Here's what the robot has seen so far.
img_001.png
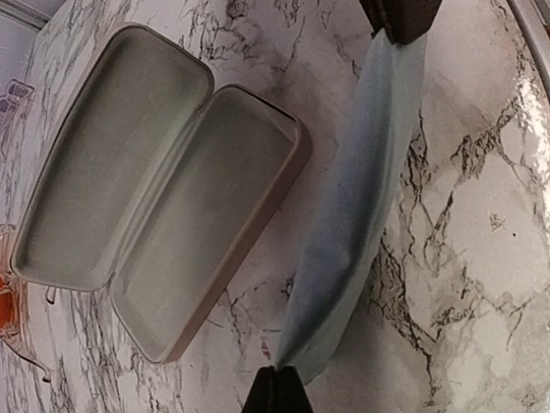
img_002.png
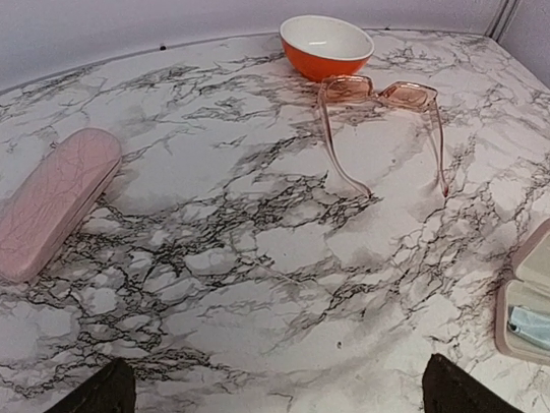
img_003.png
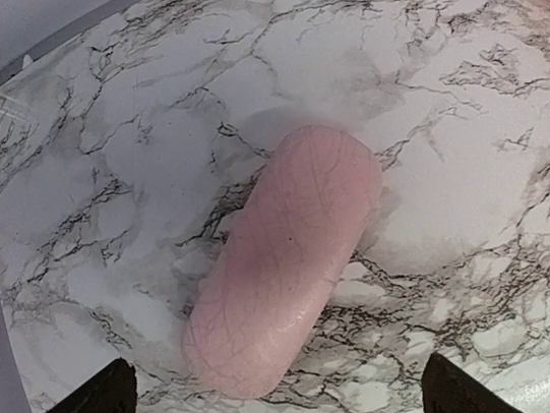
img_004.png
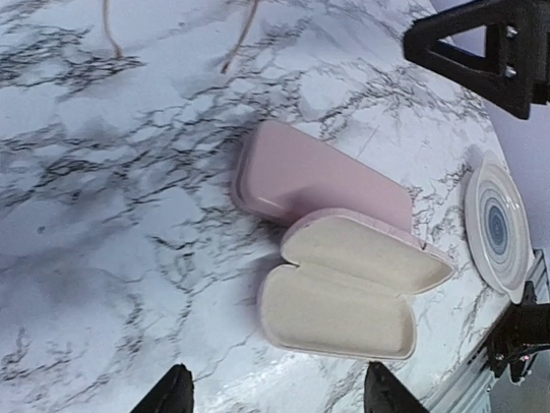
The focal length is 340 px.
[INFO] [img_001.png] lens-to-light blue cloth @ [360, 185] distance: 9 cm.
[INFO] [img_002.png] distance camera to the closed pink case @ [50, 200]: 24 cm.
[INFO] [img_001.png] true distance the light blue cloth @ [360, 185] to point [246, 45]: 15 cm.
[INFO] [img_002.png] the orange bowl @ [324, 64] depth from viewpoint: 36 cm.
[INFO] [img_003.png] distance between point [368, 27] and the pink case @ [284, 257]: 17 cm.
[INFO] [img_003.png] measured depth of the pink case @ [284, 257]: 16 cm.
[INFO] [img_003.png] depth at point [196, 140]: 22 cm.
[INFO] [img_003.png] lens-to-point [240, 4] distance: 23 cm.
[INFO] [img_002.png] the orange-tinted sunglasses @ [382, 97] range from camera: 40 cm.
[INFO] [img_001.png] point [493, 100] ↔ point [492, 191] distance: 4 cm.
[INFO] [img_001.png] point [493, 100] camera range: 12 cm.
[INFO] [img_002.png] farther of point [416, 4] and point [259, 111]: Point [416, 4].
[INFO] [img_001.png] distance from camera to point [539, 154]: 11 cm.
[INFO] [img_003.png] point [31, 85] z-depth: 26 cm.
